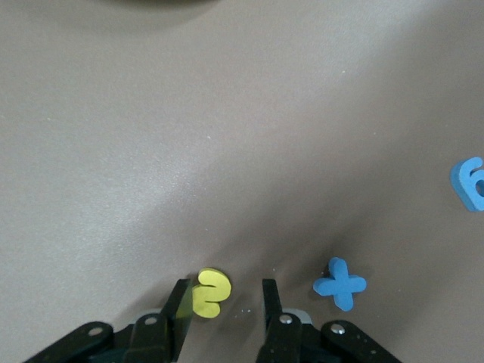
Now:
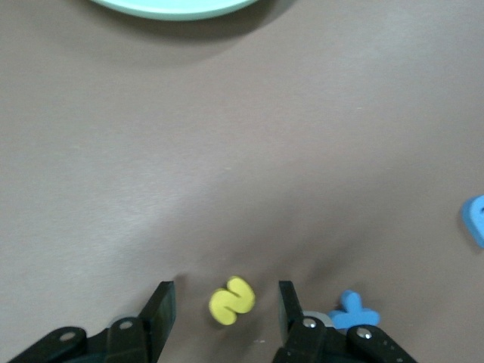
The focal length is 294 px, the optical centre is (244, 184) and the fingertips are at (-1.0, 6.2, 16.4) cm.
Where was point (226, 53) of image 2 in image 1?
[202, 17]
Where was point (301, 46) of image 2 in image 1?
[280, 8]
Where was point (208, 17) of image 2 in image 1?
out of view
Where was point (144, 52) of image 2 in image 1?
[115, 18]
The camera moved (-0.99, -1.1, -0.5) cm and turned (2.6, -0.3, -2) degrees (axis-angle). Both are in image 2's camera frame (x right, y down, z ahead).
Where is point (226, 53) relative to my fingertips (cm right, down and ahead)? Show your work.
Same point in image 1: (202, 17)
Lens distortion: small
Without the rotation = (202, 17) rotated by (-2.6, 0.3, 2) degrees = (210, 33)
Shift in y = 33 - 53 = -20 px
Pixels from centre = 33 - 184 = -151 px
Depth = (focal length · move down - pixels from centre · move ahead) / shift = (294 · (-1.1) - (-151) · (-0.5)) / (-20) = (-323.4 - 75.5) / (-20) = -398.9 / (-20) = 19.9 cm
Right of the camera = (x - centre x) · depth / focal length = (226 - 244) · 19.9 / 294 = -1.2 cm
Down from the camera = (y - centre y) · depth / focal length = (53 - 184) · 19.9 / 294 = -8.9 cm
Offset = (right, down, depth) - fingertips = (-1.2, -8.9, 19.9) - (-1.0, 6.2, 16.4) = (-0.2, -15.1, 3.5) cm
Between the fingers? no
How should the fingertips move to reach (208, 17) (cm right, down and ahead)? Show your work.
Same point in image 1: out of view, so can't triangulate
Estimated depth ≈ 17.7 cm
Right of the camera = (x - centre x) · depth / focal length = (208 - 244) · 17.7 / 294 = -2.2 cm
Down from the camera = (y - centre y) · depth / focal length = (17 - 184) · 17.7 / 294 = -10.1 cm
Offset = (right, down, depth) - fingertips = (-2.2, -10.1, 17.7) - (-1.0, 6.2, 16.4) = (-1.2, -16.3, 1.3) cm
Between the fingers? no
